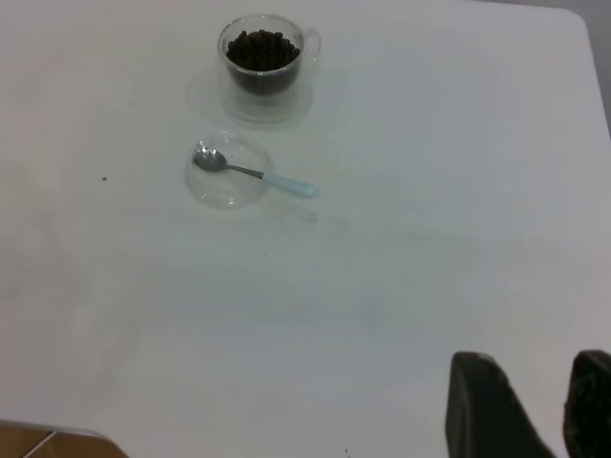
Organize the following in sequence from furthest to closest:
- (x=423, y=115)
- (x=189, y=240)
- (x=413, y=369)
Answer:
(x=423, y=115) > (x=189, y=240) > (x=413, y=369)

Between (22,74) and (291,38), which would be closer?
(291,38)

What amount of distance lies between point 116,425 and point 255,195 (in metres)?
0.240

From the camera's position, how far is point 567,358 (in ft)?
1.581

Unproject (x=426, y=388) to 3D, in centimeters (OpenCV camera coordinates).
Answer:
(10.1, 12.4, 46.8)

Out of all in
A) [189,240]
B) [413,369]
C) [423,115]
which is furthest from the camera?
[423,115]

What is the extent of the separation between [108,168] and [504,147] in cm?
40.3

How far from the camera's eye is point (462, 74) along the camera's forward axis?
2.153ft

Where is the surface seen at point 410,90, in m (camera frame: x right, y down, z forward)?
(0.121, -0.160, 0.644)

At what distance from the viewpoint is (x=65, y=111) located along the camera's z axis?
24.67 inches

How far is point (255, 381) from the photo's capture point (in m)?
0.472

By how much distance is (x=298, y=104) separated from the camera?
633 millimetres

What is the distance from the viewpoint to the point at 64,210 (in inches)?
21.99

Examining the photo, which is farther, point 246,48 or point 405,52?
point 405,52

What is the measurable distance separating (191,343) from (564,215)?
36.6cm

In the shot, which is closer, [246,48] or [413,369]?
[413,369]

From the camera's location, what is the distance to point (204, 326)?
49.6cm

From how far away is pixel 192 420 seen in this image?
456 mm

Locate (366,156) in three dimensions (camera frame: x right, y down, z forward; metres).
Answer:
(0.067, -0.079, 0.595)

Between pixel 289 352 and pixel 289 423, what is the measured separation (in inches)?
2.25

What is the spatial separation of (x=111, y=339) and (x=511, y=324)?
338 mm

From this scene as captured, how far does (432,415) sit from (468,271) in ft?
0.447

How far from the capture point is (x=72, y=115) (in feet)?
2.045
